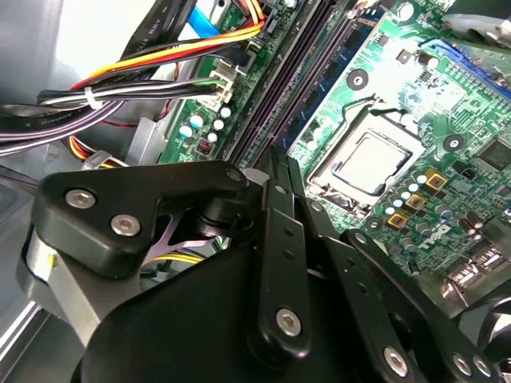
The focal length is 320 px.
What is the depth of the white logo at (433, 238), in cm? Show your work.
Actual size ≈ 2.4 cm
Edge pixels: (423, 248), (447, 226)
Apparent size = √((447 - 423)² + (248 - 226)²) = 33 px
Distance from the camera = focal length × actual size / apparent size = 320 × 2.4 / 33 = 23.3 cm
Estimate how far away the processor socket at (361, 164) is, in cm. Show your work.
Actual size ≈ 7.0 cm
Edge pixels: (334, 202), (399, 113)
Apparent size = √((399 - 334)² + (202 - 113)²) = 110 px
Distance from the camera = focal length × actual size / apparent size = 320 × 7.0 / 110 = 20.4 cm
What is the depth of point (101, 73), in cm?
13.1
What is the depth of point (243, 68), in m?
0.166
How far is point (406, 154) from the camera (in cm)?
19.6
